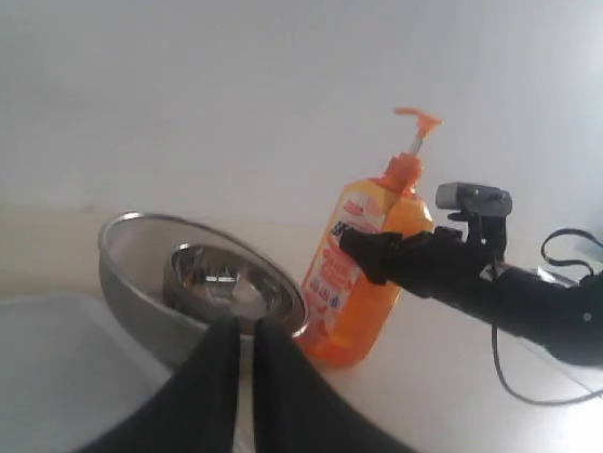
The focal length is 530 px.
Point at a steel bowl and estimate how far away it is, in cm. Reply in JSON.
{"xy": [141, 244], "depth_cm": 55.1}
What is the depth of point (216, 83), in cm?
75.3
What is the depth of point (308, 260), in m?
0.856
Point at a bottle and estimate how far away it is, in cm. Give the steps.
Pixel: (349, 307)
Opposite edges: (314, 358), (433, 116)
Size in pixels = sqrt((433 - 314)**2 + (358 - 116)**2) = 270 px
True size ~ 28.6 cm
Depth = focal length * true size / size in pixels = 530 * 28.6 / 270 = 56.1 cm
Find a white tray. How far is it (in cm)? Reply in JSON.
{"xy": [21, 381], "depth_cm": 40.3}
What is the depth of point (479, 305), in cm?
45.3
